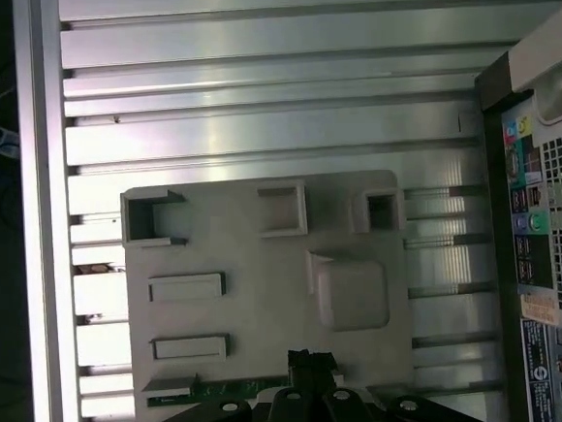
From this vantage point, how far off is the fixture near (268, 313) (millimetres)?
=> 295
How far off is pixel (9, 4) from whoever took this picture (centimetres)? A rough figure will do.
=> 117
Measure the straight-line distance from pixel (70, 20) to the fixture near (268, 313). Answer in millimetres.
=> 287
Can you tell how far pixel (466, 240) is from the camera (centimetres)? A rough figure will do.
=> 31
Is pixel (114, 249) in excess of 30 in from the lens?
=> no
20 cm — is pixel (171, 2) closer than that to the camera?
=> no
